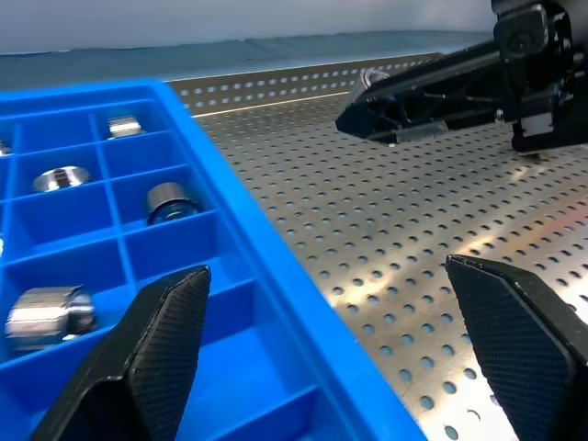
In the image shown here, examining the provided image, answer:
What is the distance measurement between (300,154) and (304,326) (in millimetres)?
257

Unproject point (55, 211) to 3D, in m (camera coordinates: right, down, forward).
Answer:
(-0.136, -0.006, 0.204)

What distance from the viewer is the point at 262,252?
0.154m

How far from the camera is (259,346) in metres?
0.186

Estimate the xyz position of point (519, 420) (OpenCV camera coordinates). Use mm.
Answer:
(47, 41, 74)

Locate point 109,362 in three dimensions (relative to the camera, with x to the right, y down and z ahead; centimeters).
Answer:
(-3.1, 2.4, 6.1)

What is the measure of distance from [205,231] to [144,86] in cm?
15.4

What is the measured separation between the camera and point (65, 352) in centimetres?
13.5

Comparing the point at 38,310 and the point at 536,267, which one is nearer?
the point at 38,310

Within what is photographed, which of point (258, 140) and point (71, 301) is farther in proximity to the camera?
point (258, 140)

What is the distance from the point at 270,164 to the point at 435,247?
16.6 cm

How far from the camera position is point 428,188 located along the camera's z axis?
1.085 ft

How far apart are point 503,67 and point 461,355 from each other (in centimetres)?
15.5

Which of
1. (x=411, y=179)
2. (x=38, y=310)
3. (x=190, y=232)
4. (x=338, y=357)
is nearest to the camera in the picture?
(x=338, y=357)

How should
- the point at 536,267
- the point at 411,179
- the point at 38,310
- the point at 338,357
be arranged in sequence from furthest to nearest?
1. the point at 411,179
2. the point at 536,267
3. the point at 38,310
4. the point at 338,357

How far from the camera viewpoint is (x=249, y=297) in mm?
172

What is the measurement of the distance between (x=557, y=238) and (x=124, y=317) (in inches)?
13.08

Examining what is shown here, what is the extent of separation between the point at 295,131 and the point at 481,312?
33.9 centimetres

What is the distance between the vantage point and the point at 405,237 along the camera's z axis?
27.7 centimetres

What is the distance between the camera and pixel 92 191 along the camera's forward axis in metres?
0.208

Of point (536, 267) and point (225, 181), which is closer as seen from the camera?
point (225, 181)

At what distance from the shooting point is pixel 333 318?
0.131 metres

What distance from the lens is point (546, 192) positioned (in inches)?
13.55
